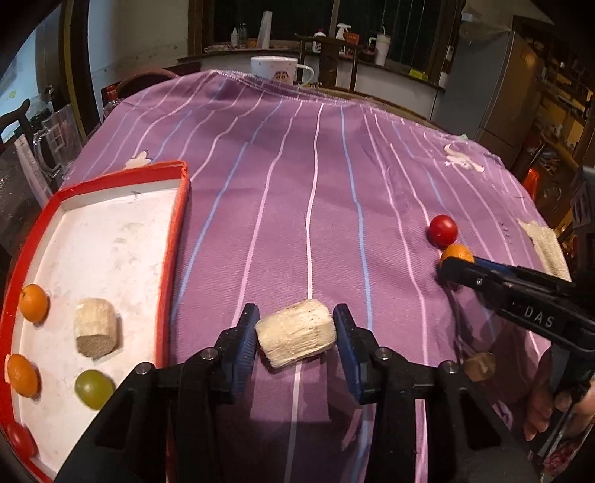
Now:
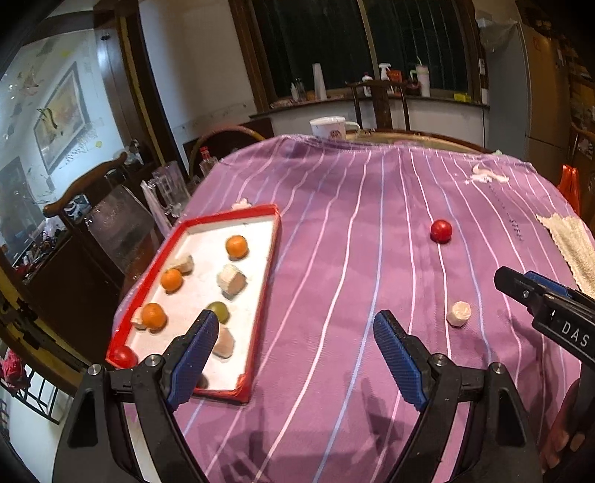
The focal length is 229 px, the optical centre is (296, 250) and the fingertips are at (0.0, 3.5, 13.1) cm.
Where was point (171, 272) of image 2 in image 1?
[31, 294]
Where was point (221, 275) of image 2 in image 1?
[80, 320]
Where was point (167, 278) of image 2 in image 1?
[28, 306]
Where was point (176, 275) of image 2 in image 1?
[38, 299]
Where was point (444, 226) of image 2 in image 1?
[449, 224]
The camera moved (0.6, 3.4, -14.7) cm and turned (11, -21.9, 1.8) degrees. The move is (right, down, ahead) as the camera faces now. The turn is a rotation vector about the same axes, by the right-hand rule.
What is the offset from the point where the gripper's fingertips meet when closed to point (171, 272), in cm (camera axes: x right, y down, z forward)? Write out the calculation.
Match in image 1: (31, 294)
Lens distortion: too large to triangulate
Estimated depth ≈ 30.2 cm
Right of the camera ≈ -18.4 cm
Down from the camera ≈ 3.3 cm
Offset = (right, down, depth) - fingertips = (-18.4, 3.3, 30.2) - (0.0, 3.5, 13.1) = (-18.4, -0.2, 17.1) cm
Between the fingers? no
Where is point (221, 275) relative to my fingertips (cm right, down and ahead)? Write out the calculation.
Match in image 1: (80, 320)
Lens distortion: too large to triangulate
Estimated depth ≈ 26.7 cm
Right of the camera ≈ -9.2 cm
Down from the camera ≈ 3.1 cm
Offset = (right, down, depth) - fingertips = (-9.2, 3.1, 26.7) - (0.0, 3.5, 13.1) = (-9.2, -0.4, 13.6) cm
Between the fingers? no
